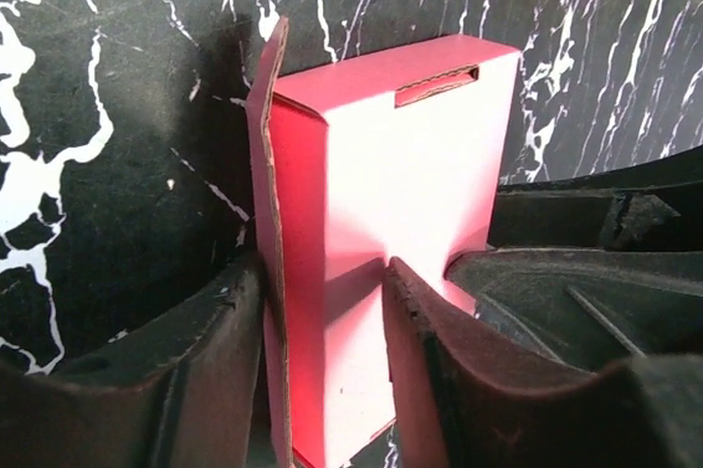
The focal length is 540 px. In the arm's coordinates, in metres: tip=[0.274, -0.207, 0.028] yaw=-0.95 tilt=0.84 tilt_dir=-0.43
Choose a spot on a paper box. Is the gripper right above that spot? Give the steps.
Paper box: pixel (380, 124)
Going straight down, the gripper lands at: (320, 261)
Error right in the picture: about 0.007 m
Error up in the picture: about 0.041 m
Picture right, in the arm's axes = (cos(yaw), sin(yaw)) = (cos(-0.95), sin(-0.95)) = (0.582, -0.813)
Picture up, in the arm's axes = (-sin(yaw), cos(yaw)) = (0.813, 0.582)
Move = error right * picture right + error up * picture up = 0.007 * (0.582, -0.813) + 0.041 * (0.813, 0.582) = (0.037, 0.018) m
New position = tip + move = (0.274, -0.207) + (0.037, 0.018) = (0.311, -0.189) m
Length of the move = sqrt(0.037^2 + 0.018^2) = 0.041 m
Lined up (within 0.02 m)? 0.041 >= 0.02, so no
